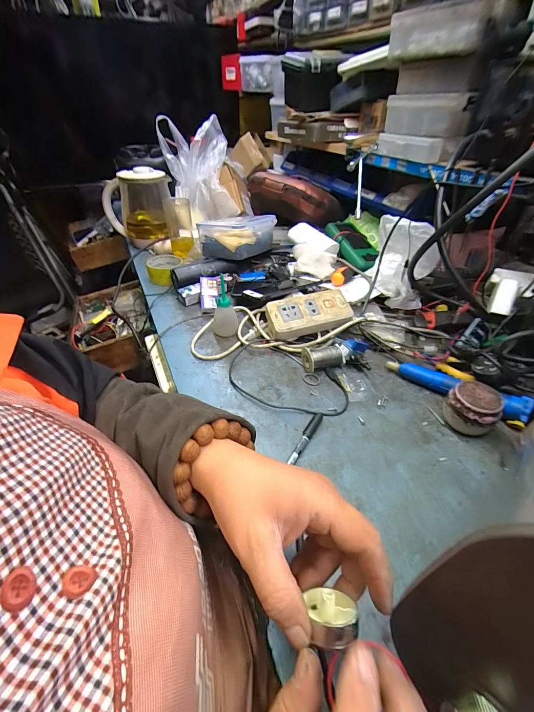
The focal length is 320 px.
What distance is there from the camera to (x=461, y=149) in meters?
0.502

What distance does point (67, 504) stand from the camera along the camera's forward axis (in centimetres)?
18.6

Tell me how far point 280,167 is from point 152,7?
727 mm

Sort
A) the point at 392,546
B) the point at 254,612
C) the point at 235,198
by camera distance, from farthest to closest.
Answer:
the point at 235,198 → the point at 392,546 → the point at 254,612

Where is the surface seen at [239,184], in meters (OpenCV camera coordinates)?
(-0.085, -0.523, 0.967)

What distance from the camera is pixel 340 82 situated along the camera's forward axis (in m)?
0.775

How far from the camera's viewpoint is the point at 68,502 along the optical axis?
0.615 ft

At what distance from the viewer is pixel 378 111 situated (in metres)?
0.767

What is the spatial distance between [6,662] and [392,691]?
17.6 centimetres

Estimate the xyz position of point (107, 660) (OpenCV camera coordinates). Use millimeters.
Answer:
(-76, 144, 151)

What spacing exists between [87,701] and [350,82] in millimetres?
1064

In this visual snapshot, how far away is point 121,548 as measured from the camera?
18.6 centimetres

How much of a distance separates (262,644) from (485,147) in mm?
726

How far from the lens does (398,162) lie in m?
0.662

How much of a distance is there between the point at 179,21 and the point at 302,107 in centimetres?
80.4

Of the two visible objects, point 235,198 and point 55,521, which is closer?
point 55,521

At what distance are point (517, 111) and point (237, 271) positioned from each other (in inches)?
22.27

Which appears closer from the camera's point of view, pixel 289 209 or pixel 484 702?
pixel 484 702

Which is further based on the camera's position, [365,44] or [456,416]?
[365,44]

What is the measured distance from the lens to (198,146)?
35.11 inches

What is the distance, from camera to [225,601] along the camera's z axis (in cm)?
26.7

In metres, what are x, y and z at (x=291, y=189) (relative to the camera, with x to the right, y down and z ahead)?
(0.066, -0.442, 0.846)

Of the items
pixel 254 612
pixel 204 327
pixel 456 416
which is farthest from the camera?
pixel 204 327
